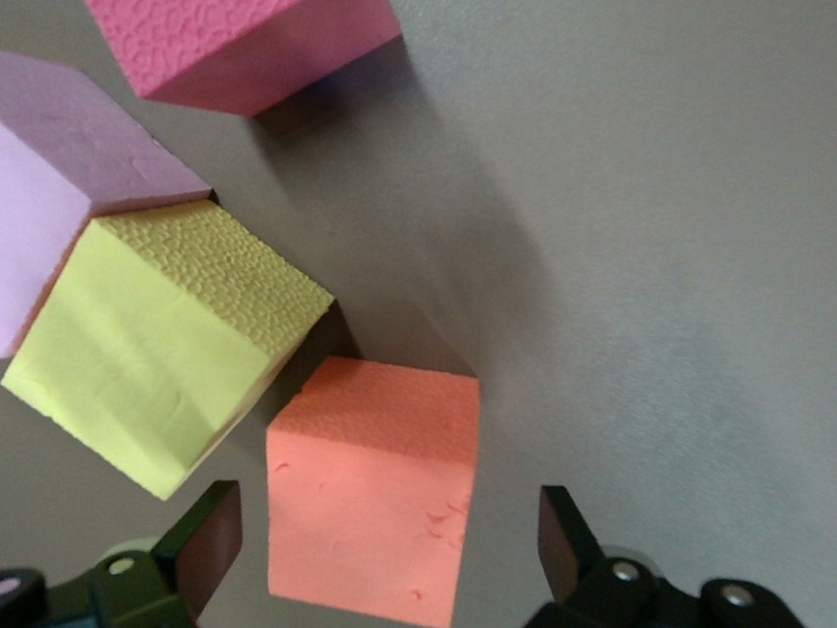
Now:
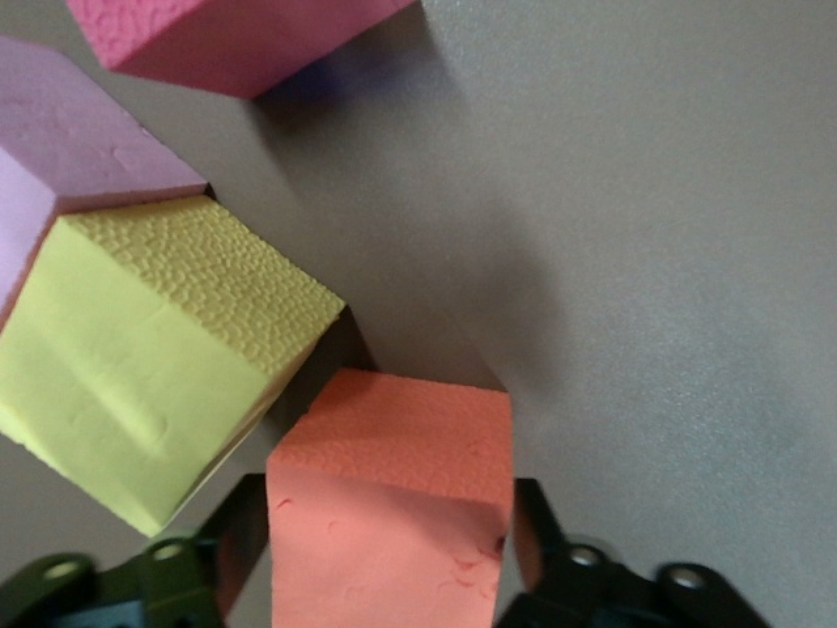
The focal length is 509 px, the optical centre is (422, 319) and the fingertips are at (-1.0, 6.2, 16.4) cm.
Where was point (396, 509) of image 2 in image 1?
[377, 472]
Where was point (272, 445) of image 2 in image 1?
[266, 423]
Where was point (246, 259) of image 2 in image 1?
[247, 257]
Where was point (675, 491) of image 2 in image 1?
[623, 465]
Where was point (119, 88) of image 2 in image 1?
[133, 103]
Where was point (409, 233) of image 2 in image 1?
[391, 236]
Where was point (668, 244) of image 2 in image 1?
[616, 248]
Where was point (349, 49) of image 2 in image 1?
[340, 75]
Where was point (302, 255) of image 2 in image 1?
[296, 255]
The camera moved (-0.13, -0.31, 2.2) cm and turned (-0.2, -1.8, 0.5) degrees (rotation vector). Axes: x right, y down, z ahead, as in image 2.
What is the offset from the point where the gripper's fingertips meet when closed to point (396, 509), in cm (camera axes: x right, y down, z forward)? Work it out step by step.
In image 1: (377, 472)
Lens distortion: small
Without the rotation = (377, 472) rotated by (0.2, 1.8, -0.5) degrees = (394, 470)
Shift in y = 470 - 509 = -39 px
Pixels from centre = 470 - 319 = 151 px
Depth = (focal length * move down - pixels from centre * move ahead) / shift = (509 * (-0.31) - 151 * 2.2) / (-39) = (-157.79 - 332.2) / (-39) = -489.99 / (-39) = 12.6 cm
Right of the camera = (x - centre x) * depth / focal length = (396 - 422) * 12.6 / 509 = -0.6 cm
Down from the camera = (y - centre y) * depth / focal length = (509 - 319) * 12.6 / 509 = 4.7 cm
Offset = (right, down, depth) - fingertips = (-0.6, 4.7, 12.6) - (-1.0, 6.2, 16.4) = (0.4, -1.5, -3.8) cm
Between the fingers? no
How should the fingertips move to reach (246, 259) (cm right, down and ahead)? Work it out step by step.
In image 1: (247, 257)
Lens distortion: small
Without the rotation = (247, 257) rotated by (0.2, 1.8, -0.5) degrees = (264, 257)
Shift in x = 264 - 246 = 18 px
Pixels from centre = 264 - 422 = -158 px
Depth = (focal length * move right - pixels from centre * move ahead) / shift = (509 * (-0.13) - (-158) * 2.2) / 18 = (-66.17 - (-347.6)) / 18 = 281.43 / 18 = 15.6 cm
Right of the camera = (x - centre x) * depth / focal length = (246 - 422) * 15.6 / 509 = -5.4 cm
Down from the camera = (y - centre y) * depth / focal length = (259 - 319) * 15.6 / 509 = -1.8 cm
Offset = (right, down, depth) - fingertips = (-5.4, -1.8, 15.6) - (-1.0, 6.2, 16.4) = (-4.4, -8.0, -0.8) cm
Between the fingers? no
